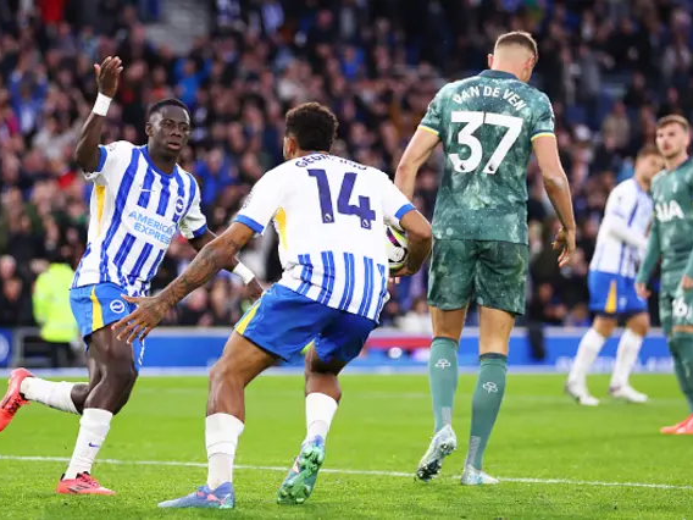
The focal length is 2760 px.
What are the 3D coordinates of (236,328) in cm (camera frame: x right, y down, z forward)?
(-53, 33, 1335)

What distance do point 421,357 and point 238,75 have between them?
841cm

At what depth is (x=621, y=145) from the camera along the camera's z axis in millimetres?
52437

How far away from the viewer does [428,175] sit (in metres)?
47.1

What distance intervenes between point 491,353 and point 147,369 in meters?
23.5

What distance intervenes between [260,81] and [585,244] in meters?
6.41

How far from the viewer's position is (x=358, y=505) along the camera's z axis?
44.9 ft

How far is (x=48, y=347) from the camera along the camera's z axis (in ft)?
125

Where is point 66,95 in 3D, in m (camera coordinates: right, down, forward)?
(-4.38, -2.57, 43.12)

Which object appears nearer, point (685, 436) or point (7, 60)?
point (685, 436)

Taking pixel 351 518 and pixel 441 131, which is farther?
pixel 441 131

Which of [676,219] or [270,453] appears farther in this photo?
[676,219]

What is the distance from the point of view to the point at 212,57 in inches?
1899

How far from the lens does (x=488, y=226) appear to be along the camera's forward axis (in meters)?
15.9

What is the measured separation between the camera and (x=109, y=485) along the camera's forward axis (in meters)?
15.6

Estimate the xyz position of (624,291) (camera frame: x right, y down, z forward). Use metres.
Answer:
(3.01, 0.34, 29.87)

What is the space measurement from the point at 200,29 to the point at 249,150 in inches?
393

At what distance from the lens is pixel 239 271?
647 inches

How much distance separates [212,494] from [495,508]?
1486 millimetres

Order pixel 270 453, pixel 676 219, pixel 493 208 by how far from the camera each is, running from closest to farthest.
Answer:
pixel 493 208, pixel 270 453, pixel 676 219

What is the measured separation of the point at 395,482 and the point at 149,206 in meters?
2.14

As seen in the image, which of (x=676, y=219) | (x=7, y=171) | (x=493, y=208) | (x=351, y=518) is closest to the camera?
(x=351, y=518)

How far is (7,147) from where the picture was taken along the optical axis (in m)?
40.9
